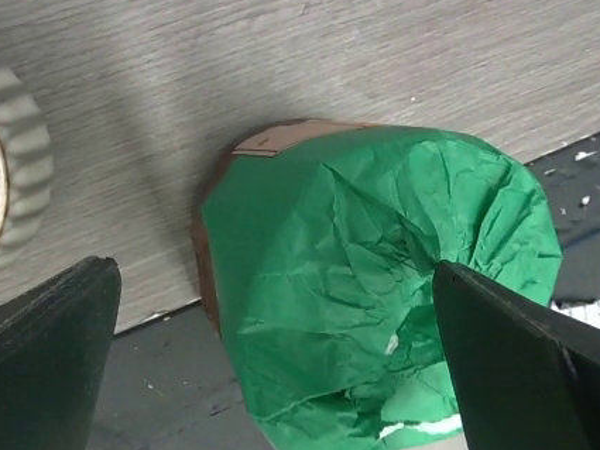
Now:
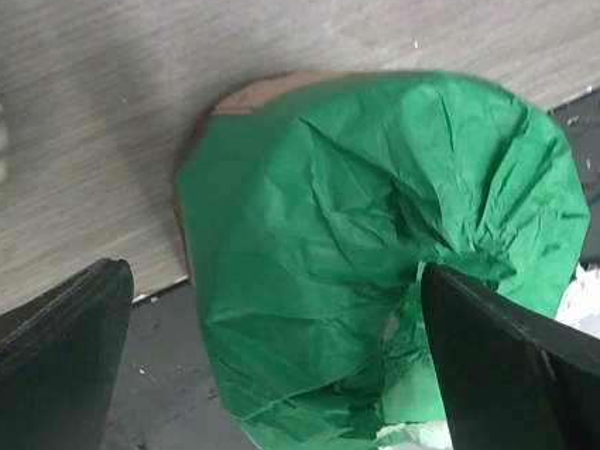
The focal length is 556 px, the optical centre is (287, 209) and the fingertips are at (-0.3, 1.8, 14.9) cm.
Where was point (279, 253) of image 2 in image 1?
[304, 276]
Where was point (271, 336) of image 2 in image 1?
[293, 347]
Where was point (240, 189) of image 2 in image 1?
[271, 221]
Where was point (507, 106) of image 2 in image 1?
[494, 161]
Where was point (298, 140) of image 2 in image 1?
[323, 182]
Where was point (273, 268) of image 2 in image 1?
[297, 289]
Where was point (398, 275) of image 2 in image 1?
[402, 300]
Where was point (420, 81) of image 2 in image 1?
[423, 138]
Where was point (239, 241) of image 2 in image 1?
[270, 265]
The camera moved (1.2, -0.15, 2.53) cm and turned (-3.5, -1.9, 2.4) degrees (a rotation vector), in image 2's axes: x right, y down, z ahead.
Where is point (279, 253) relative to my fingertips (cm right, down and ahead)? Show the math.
Match in image 1: (304, 276)
Lens distortion: small
Corrected for the turn = (304, 276) rotated by (3.5, 1.9, -2.4) degrees = (324, 241)
Disparity in x = 324 - 279 = 45 px
Pixels from centre = 324 - 287 = 37 px
Depth = (focal length * move right - pixels from centre * move ahead) / disparity = (556 * 1.2 - 37 * 2.53) / 45 = (667.2 - 93.61) / 45 = 573.59 / 45 = 12.7 cm
Right of the camera = (x - centre x) * depth / focal length = (279 - 287) * 12.7 / 556 = -0.2 cm
Down from the camera = (y - centre y) * depth / focal length = (253 - 209) * 12.7 / 556 = 1.0 cm
Offset = (right, down, depth) - fingertips = (-0.2, 1.0, 12.7) - (-0.3, 1.8, 14.9) = (0.1, -0.8, -2.2) cm
Between the fingers? no
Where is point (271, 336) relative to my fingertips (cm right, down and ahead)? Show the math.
Match in image 1: (293, 347)
Lens distortion: small
Corrected for the turn = (293, 347) rotated by (3.5, 1.9, -2.4) degrees = (316, 311)
Disparity in x = 316 - 271 = 45 px
Pixels from centre = 316 - 287 = 29 px
Depth = (focal length * move right - pixels from centre * move ahead) / disparity = (556 * 1.2 - 29 * 2.53) / 45 = (667.2 - 73.37) / 45 = 593.83 / 45 = 13.2 cm
Right of the camera = (x - centre x) * depth / focal length = (271 - 287) * 13.2 / 556 = -0.4 cm
Down from the camera = (y - centre y) * depth / focal length = (336 - 209) * 13.2 / 556 = 3.0 cm
Offset = (right, down, depth) - fingertips = (-0.4, 3.0, 13.2) - (-0.3, 1.8, 14.9) = (-0.1, 1.2, -1.7) cm
Between the fingers? yes
